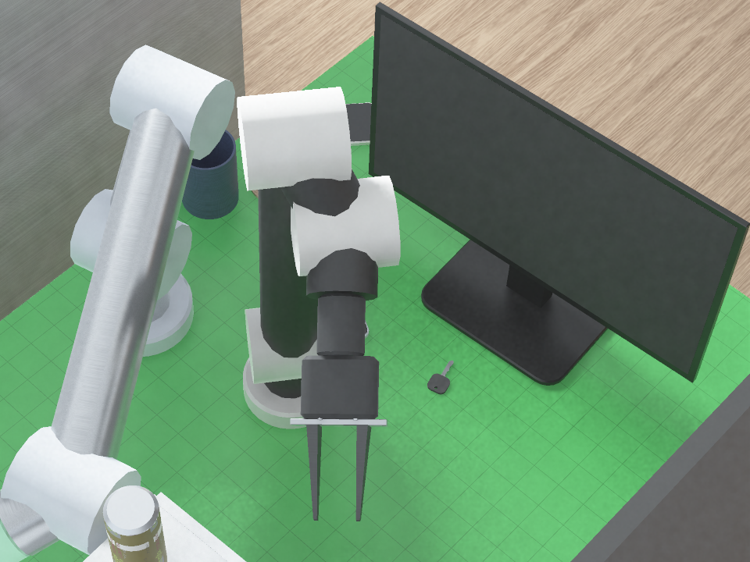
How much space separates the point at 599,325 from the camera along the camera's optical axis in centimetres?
214.1

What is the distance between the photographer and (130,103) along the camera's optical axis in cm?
191.9

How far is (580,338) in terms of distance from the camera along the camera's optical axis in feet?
6.983

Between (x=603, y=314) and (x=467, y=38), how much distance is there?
5.254 ft

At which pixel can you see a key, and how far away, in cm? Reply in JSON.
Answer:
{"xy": [440, 381], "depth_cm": 209.3}

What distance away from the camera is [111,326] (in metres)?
1.804

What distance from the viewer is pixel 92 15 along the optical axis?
239.8 centimetres

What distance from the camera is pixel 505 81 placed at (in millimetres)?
1878

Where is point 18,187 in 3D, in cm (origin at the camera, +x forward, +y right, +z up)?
(250.8, -53.5, 14.0)

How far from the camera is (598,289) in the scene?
6.632 feet

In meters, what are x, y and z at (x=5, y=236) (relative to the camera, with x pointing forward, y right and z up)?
(2.558, -0.565, 0.067)

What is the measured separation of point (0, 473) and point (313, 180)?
0.668 meters

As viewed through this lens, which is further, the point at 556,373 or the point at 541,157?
the point at 556,373

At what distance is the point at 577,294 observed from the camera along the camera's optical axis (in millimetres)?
2059

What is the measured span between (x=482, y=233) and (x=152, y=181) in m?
0.454

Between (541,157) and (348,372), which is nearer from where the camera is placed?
(348,372)

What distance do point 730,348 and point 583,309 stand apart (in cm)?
21.3

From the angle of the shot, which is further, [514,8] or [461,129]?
[514,8]
